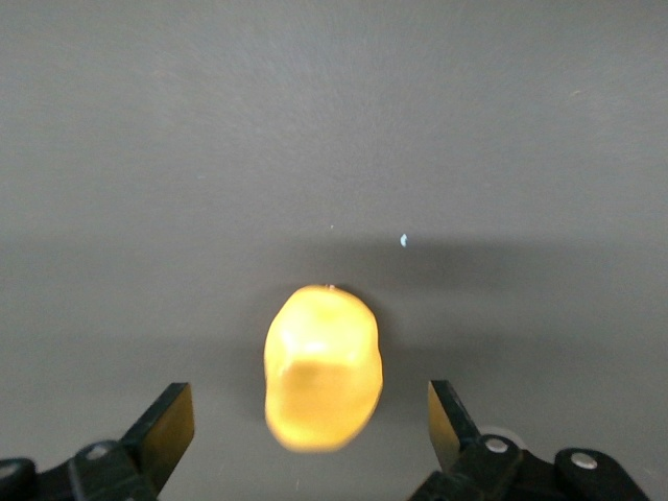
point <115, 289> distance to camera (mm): 254
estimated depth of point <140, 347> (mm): 262
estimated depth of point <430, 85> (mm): 225
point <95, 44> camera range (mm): 227
